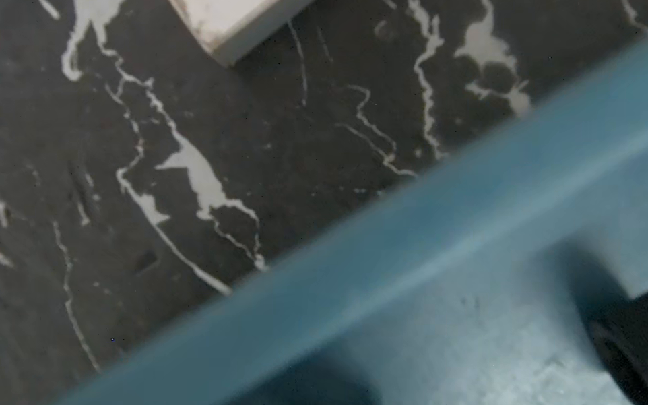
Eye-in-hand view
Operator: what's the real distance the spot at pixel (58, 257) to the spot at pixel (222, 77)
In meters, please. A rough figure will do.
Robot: 0.05 meters
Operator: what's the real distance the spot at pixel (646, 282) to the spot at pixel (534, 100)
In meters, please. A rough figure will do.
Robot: 0.04 meters
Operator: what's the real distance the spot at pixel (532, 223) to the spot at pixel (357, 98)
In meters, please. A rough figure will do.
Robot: 0.04 meters
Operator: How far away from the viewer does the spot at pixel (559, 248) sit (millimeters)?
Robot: 95 millimeters
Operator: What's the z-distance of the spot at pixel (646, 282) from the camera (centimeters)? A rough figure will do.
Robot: 10 centimeters
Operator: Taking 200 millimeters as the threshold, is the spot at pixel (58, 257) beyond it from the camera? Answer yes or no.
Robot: No
